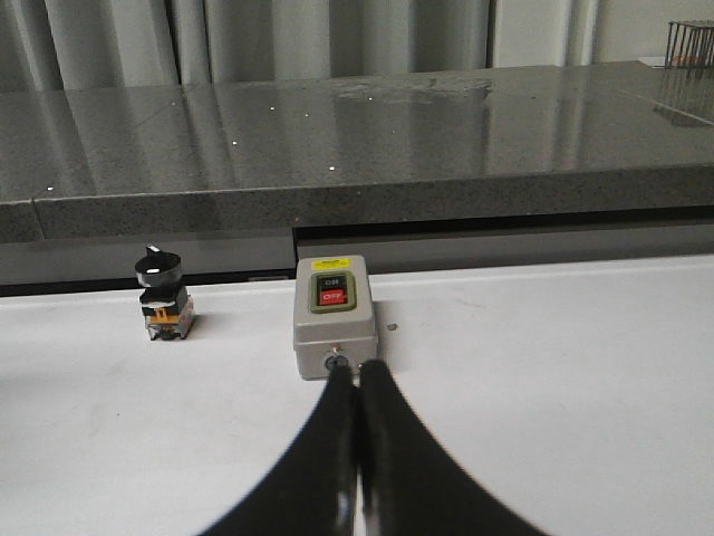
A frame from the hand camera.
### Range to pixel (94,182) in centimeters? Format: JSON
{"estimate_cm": 52.3}

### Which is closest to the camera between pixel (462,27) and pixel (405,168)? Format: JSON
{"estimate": "pixel (405,168)"}

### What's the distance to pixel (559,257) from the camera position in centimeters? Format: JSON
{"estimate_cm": 53.7}

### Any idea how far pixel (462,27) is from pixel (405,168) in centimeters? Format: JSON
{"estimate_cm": 63.8}

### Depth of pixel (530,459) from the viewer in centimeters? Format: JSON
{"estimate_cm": 32.4}

